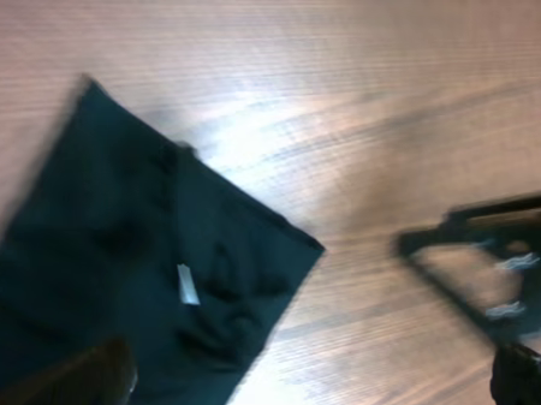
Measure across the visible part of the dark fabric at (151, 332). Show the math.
Real size: about 20.3 cm
Edges: (2, 240), (236, 385)
Size in pixels = sqrt((236 - 2)^2 + (385 - 240)^2) = 275 px
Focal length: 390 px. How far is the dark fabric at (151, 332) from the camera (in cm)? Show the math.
Depth = focal length * real size / size in pixels = 390 * 20.3 / 275 = 28.8 cm
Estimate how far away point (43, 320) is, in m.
0.28
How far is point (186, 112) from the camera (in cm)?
29.9
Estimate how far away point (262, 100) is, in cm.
31.7
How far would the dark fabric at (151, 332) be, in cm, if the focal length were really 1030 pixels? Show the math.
Depth = focal length * real size / size in pixels = 1030 * 20.3 / 275 = 76.0 cm
